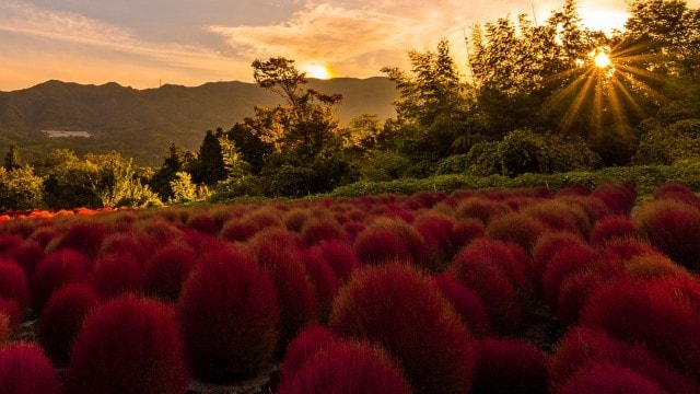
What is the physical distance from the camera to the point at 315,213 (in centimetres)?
533

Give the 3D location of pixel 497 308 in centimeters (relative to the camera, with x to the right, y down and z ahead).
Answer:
(58, 44, 179)

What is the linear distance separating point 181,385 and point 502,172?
18802 millimetres

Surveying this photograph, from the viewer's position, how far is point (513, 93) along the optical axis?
79.9ft

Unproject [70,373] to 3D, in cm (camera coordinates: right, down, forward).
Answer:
(-64, 41, 104)

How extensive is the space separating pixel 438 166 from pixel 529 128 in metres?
4.74

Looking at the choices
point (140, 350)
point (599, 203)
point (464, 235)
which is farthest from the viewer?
point (599, 203)

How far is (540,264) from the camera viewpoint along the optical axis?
2244 millimetres

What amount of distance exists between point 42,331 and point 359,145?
130 feet

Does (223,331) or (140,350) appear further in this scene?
(223,331)

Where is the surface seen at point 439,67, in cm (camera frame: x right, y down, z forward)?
(568, -826, 2883)

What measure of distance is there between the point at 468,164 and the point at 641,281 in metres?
20.6

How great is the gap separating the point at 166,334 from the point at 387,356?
0.58m

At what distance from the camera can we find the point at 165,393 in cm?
108

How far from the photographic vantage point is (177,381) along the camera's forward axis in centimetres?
113

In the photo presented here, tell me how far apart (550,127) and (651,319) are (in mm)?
25183

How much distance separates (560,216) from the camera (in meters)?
3.57

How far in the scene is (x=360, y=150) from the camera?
41719 millimetres

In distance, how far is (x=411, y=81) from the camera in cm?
3306

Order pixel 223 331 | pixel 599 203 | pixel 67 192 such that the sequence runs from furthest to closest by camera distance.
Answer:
pixel 67 192 → pixel 599 203 → pixel 223 331

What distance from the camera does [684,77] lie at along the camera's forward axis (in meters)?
25.2

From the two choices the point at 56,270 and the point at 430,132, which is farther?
the point at 430,132

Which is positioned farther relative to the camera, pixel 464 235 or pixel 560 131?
pixel 560 131
